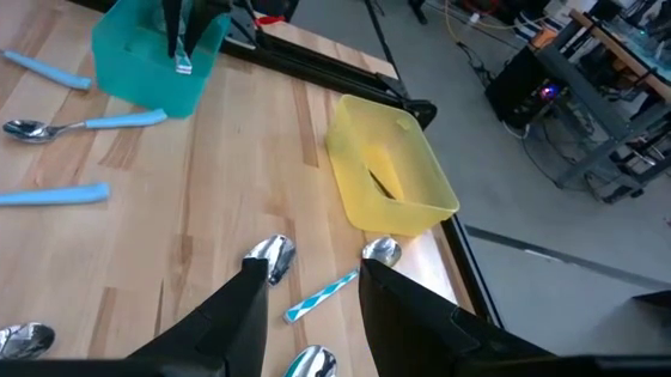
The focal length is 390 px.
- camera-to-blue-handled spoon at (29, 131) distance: 0.357 metres
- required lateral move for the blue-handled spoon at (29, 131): Left
